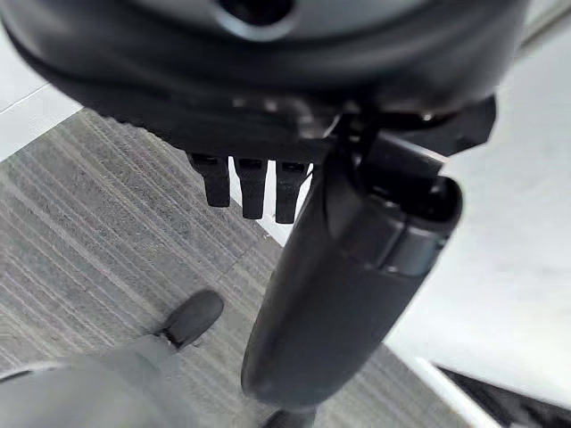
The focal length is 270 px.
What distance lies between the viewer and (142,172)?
559 mm

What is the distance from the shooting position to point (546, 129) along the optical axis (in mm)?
122

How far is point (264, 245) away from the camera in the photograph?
59.9 cm

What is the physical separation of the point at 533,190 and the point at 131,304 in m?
0.598

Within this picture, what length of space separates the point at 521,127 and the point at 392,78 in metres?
0.125

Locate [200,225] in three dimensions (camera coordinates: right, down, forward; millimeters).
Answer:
(-203, 3, 571)

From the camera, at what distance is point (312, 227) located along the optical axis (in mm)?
58

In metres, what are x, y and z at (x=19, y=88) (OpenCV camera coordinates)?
(-0.445, -0.217, 0.426)

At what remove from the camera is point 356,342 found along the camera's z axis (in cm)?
6.4

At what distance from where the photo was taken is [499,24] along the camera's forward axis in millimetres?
41

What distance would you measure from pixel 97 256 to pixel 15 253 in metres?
0.129

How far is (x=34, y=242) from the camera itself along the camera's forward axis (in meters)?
0.490

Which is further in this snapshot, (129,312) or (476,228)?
(129,312)

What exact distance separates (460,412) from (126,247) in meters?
0.843

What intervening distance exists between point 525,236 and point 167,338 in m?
0.549

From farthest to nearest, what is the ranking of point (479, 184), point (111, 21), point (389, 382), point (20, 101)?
point (389, 382) > point (20, 101) > point (479, 184) > point (111, 21)

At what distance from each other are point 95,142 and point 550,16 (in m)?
0.678

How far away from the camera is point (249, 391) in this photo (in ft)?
0.278

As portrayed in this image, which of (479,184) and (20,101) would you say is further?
(20,101)

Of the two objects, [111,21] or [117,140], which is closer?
[111,21]

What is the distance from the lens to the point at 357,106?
5.3 centimetres

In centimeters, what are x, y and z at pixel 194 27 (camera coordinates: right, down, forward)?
(-1.5, -2.9, 4.0)

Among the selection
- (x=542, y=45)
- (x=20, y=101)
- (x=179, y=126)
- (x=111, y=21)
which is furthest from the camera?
(x=20, y=101)
